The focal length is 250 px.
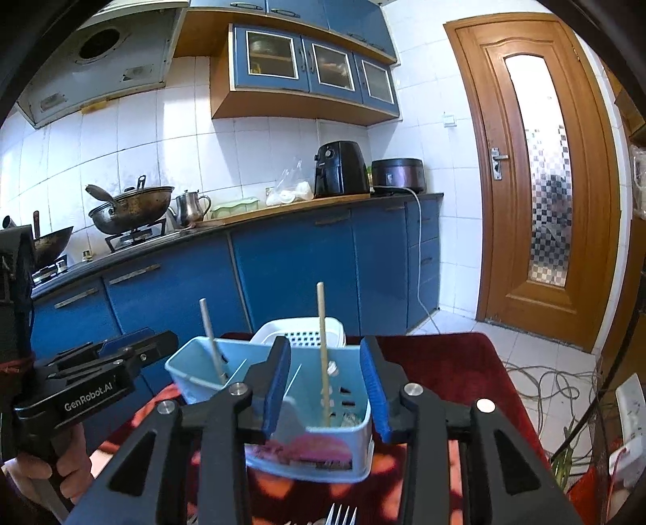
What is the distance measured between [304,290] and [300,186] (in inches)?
18.69

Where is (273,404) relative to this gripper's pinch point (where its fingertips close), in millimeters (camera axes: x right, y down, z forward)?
(-19, 8, -50)

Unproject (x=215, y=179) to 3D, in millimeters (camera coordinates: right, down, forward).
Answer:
(-509, -476, 1020)

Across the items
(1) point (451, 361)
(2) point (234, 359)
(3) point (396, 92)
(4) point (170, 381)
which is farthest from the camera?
(3) point (396, 92)

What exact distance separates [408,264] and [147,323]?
1151mm

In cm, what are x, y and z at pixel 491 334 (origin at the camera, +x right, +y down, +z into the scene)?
(98.2, 31.8, 118.1)

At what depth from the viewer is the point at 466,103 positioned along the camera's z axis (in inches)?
37.31

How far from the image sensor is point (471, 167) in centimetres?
110.2

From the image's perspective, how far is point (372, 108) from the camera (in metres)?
1.137

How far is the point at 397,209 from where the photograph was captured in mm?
1084

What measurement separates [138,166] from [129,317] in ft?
2.376

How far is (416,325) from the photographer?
55.26 inches

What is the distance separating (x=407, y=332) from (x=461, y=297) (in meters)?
0.444

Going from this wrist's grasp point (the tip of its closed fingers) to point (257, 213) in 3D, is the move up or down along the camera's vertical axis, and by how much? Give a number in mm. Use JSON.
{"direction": "up", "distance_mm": 224}

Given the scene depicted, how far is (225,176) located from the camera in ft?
3.435

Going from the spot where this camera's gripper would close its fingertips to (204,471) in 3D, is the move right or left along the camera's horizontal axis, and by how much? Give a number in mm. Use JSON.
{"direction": "left", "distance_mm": 31}

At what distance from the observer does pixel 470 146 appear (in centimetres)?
105.4

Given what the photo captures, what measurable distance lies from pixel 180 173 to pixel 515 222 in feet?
5.522

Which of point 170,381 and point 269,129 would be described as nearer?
point 170,381

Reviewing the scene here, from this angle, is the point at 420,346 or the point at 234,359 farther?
the point at 420,346

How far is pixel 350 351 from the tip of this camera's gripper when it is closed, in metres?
0.079

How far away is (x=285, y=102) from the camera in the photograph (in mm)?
940

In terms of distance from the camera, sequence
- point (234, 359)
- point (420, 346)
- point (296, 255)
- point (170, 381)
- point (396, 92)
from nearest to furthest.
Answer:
point (234, 359), point (420, 346), point (170, 381), point (296, 255), point (396, 92)

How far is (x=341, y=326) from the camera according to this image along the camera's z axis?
0.337m

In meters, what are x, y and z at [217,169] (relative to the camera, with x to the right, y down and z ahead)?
(-0.502, -0.523, 1.014)

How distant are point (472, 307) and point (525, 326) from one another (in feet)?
1.260

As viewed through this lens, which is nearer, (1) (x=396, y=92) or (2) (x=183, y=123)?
(2) (x=183, y=123)
